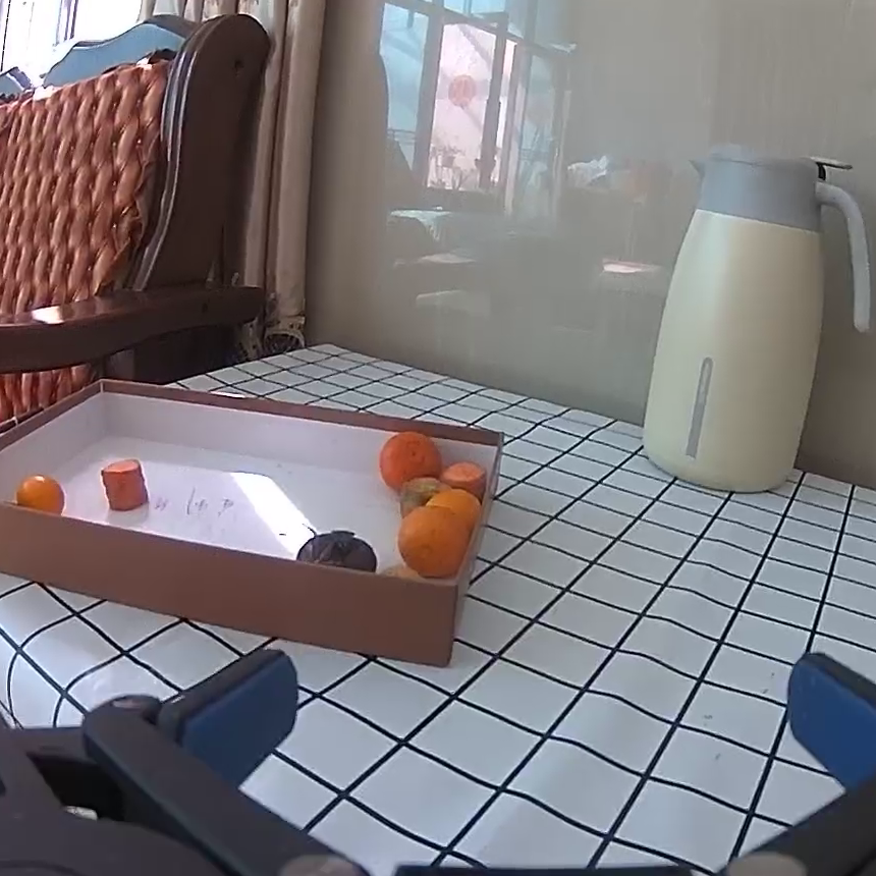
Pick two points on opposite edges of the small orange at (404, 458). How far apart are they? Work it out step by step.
Physical size: about 4.2 cm
Endpoints: (379, 468), (436, 447)
Size in the image = sqrt((436 - 379)^2 + (468 - 447)^2) = 61 px
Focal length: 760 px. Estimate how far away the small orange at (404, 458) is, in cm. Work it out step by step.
Distance from the camera = focal length * physical size / size in the image = 760 * 4.2 / 61 = 52.3 cm
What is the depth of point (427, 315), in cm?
84.8
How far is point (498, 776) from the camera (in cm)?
29.4
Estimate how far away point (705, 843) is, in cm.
26.8
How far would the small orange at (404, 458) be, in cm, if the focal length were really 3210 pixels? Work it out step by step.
Distance from the camera = focal length * physical size / size in the image = 3210 * 4.2 / 61 = 221.0 cm
